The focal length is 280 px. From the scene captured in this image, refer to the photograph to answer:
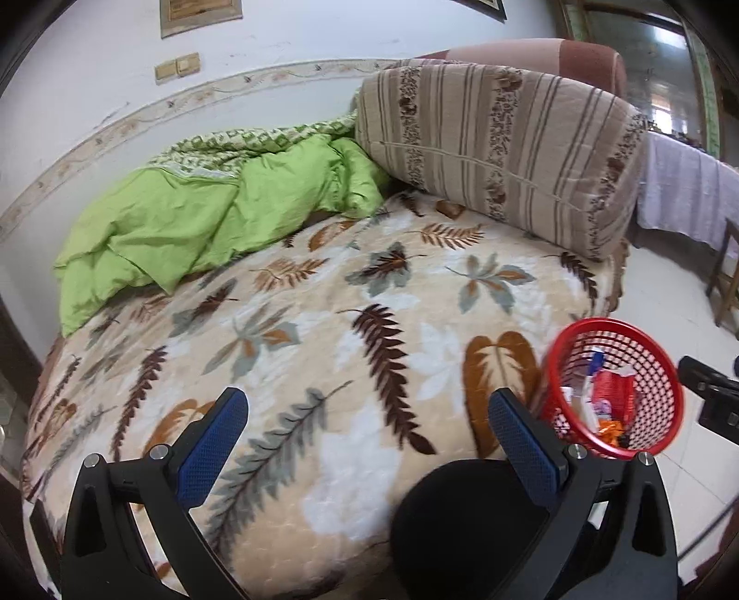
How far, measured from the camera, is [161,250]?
1.768 feet

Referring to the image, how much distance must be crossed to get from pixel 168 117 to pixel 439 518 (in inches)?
46.94

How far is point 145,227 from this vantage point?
0.516m

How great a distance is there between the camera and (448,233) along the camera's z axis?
0.588 meters

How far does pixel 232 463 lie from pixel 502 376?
0.301 metres

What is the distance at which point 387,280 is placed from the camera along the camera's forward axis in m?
0.466

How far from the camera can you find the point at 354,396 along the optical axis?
0.287 m

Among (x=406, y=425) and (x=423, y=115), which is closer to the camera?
(x=406, y=425)

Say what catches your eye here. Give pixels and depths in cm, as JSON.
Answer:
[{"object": "quilt", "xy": [208, 222], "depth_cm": 60.9}, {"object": "bedspread", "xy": [324, 323], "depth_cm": 40.1}]

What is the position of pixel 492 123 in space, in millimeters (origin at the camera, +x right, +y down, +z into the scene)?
(253, -377, 449)

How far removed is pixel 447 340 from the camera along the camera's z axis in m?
0.329

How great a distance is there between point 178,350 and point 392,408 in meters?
0.365

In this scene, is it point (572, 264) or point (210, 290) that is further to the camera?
point (210, 290)

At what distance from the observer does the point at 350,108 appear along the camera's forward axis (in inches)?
39.56

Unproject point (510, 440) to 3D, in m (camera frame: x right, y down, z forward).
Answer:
(0.052, 0.049, 0.087)

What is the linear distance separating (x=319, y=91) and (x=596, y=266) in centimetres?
113.1

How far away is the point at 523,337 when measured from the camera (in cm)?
31.9
